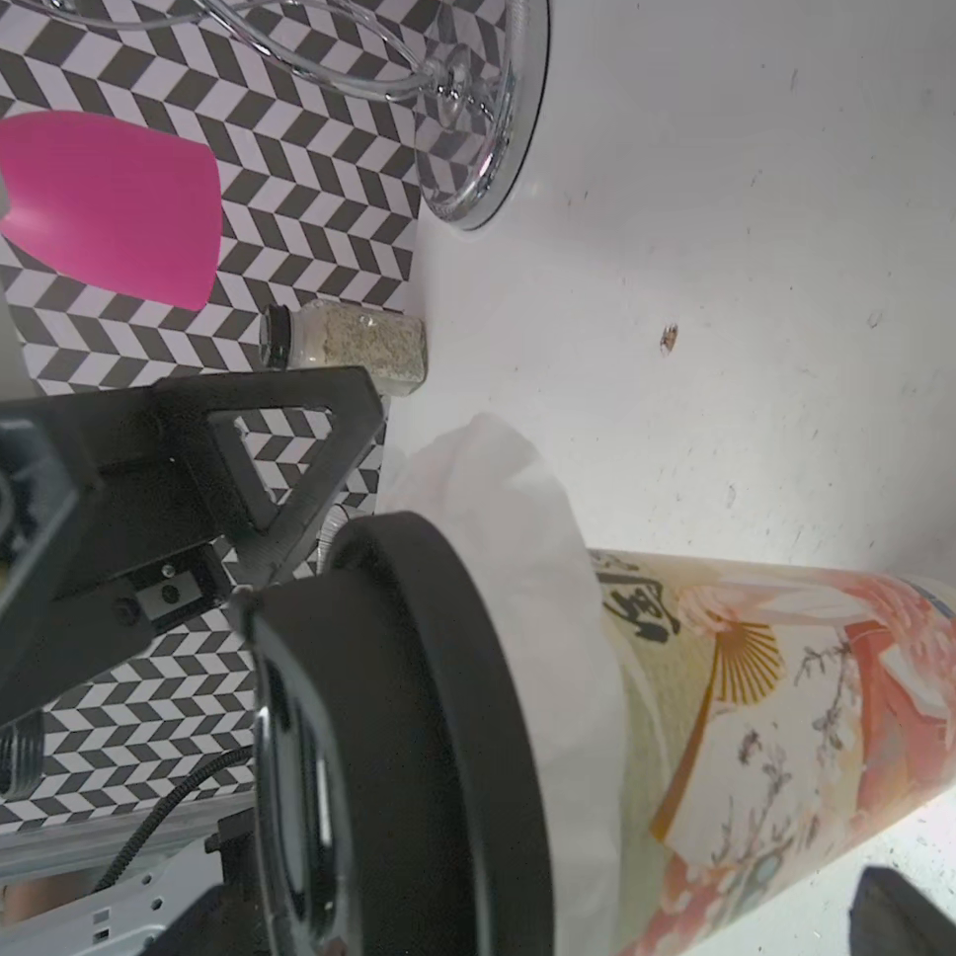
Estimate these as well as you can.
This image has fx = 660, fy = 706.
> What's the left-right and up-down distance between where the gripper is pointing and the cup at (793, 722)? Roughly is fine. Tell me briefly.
You'd go 0.05 m to the right and 0.01 m up.
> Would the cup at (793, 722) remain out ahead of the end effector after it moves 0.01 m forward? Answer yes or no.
Yes.
